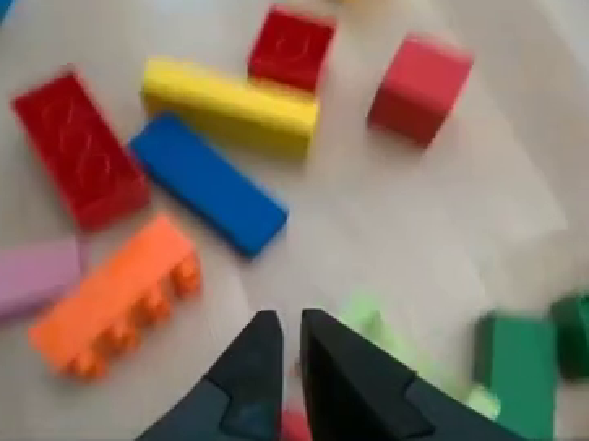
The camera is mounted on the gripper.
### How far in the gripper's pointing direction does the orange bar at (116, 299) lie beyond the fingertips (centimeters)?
Roughly 6.9 cm.

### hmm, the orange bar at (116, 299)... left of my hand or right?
Left, judging by the image.

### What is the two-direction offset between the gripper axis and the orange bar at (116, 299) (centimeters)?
Move the gripper 5.3 cm to the left and 2.3 cm down.

